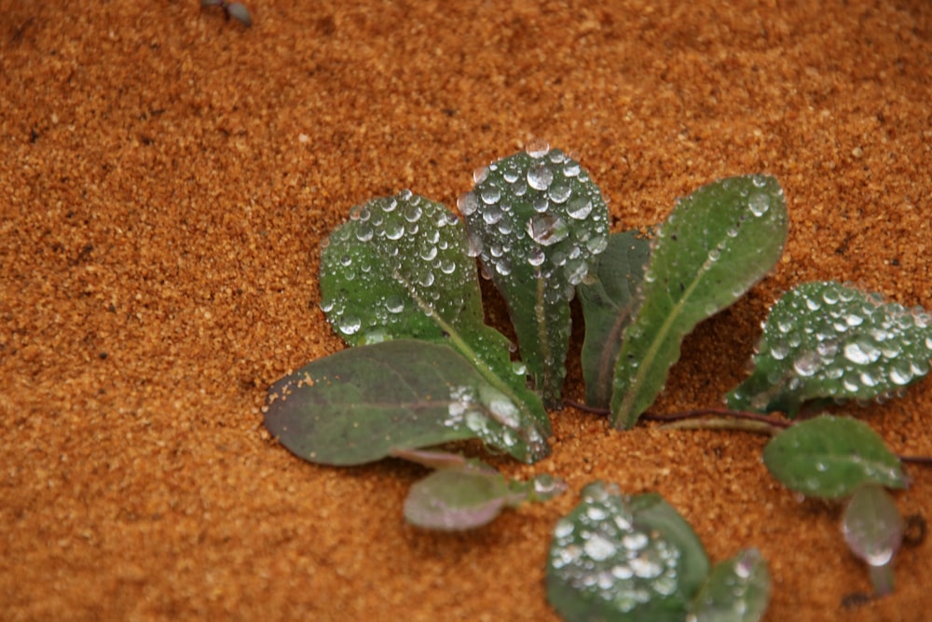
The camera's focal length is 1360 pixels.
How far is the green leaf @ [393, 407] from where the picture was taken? 19.4 cm
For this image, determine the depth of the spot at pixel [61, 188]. 21.9 cm
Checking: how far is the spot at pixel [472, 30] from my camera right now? 23.9 cm
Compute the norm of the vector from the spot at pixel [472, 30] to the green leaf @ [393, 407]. 7.8 cm
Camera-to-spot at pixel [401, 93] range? 23.3 cm
